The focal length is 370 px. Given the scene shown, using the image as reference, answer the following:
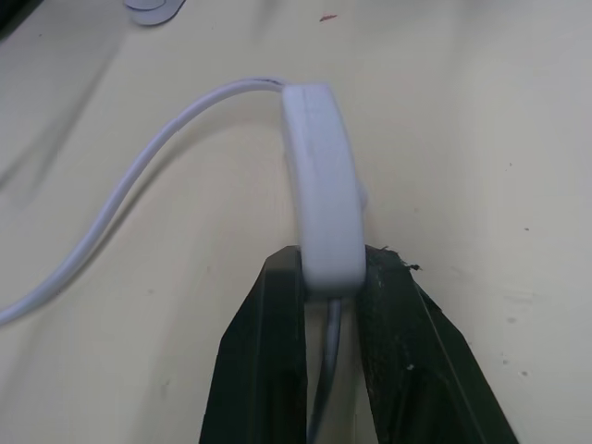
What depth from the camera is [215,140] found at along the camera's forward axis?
0.125 meters

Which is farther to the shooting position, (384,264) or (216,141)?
(216,141)

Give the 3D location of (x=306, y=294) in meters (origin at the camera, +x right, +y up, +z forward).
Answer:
(0.002, -0.016, 0.080)

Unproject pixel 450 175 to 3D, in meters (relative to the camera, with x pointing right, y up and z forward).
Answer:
(0.044, 0.014, 0.103)

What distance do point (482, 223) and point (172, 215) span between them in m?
0.091

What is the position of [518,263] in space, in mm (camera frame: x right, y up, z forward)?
(56, -10, 90)

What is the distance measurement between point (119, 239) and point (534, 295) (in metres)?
0.120

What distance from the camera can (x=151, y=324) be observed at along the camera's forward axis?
10.3 cm

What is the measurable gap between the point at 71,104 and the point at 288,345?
0.491ft

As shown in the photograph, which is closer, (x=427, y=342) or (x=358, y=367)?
(x=427, y=342)

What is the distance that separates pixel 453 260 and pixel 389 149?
3.7 cm

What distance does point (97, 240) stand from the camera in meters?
0.120

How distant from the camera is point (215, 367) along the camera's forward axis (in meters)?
0.064

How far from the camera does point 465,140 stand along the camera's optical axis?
10.6 cm

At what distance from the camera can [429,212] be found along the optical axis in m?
0.099

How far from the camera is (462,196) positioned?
0.099 m

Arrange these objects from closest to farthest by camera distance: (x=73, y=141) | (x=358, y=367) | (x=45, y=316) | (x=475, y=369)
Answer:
(x=475, y=369), (x=358, y=367), (x=45, y=316), (x=73, y=141)

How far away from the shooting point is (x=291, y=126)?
0.087m

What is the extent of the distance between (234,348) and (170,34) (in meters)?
0.150

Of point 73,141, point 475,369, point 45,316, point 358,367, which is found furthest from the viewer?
point 73,141

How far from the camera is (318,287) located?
0.077 meters
